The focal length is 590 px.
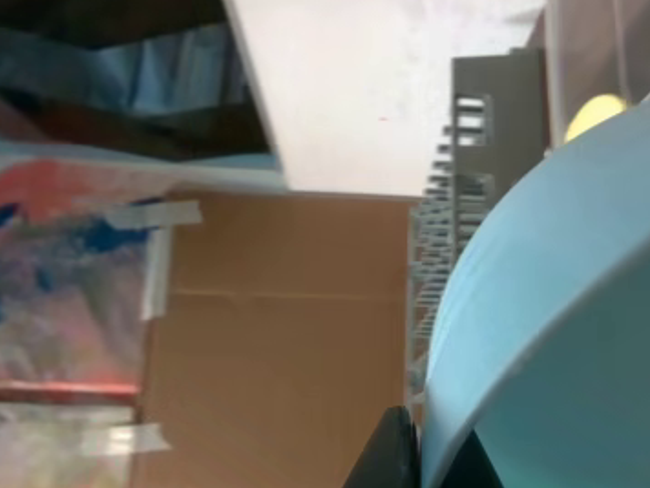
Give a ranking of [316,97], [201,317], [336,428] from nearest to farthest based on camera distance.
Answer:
1. [316,97]
2. [336,428]
3. [201,317]

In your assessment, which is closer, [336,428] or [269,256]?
[336,428]

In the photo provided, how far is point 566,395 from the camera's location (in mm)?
127

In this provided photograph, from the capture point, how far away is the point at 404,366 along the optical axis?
3.848ft

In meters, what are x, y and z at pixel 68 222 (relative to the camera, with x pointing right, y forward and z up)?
(-0.521, 1.314, 0.046)

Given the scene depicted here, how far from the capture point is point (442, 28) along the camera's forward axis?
2.269 feet

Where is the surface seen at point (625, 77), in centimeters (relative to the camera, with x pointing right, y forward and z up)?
(13.5, 24.9, 7.5)

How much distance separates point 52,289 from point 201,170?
0.38 m

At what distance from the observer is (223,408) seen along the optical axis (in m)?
1.19

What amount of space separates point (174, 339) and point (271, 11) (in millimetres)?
737

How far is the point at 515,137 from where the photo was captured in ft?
2.00

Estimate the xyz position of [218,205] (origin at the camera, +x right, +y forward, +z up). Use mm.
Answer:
(-217, 1288, 81)

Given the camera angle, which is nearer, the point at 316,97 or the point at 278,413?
the point at 316,97

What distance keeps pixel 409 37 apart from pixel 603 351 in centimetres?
65.9

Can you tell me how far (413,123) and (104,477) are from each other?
0.88 metres

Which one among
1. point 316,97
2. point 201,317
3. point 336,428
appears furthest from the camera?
point 201,317

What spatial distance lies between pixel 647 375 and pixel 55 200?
136.0 cm

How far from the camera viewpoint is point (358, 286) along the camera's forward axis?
1216 mm

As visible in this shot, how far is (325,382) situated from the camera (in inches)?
46.55

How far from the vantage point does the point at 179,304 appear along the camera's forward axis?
125.0 centimetres

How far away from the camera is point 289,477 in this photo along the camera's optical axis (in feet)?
3.78

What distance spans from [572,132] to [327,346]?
988 millimetres

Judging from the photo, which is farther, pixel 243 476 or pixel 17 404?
pixel 17 404
